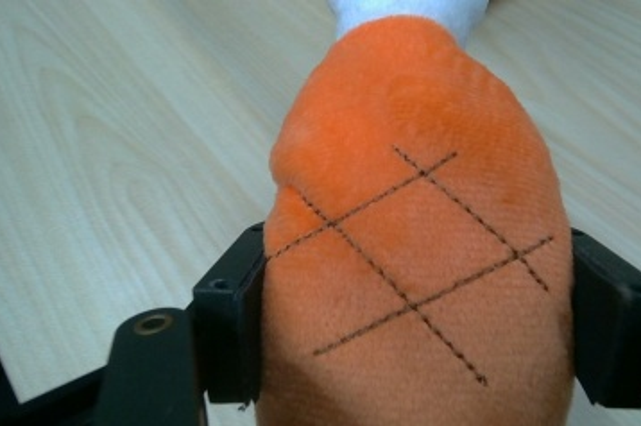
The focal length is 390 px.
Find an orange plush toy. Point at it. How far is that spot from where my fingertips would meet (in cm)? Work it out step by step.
Where the fingertips would meet: at (402, 237), depth ~ 11.2 cm
Orange plush toy: at (418, 321), depth ~ 6.6 cm
Forward = object depth - fingertip depth = 6.6 - 11.2 = -4.6 cm
Right of the fingertips ~ -0.1 cm
Down from the fingertips ~ 1.2 cm
Total distance = sqrt(forward**2 + right**2 + down**2) = sqrt((-4.6)**2 + (-0.1)**2 + 1.2**2) = 4.8 cm
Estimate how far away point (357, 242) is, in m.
0.071
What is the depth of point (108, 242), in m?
0.161
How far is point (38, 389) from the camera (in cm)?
13.8
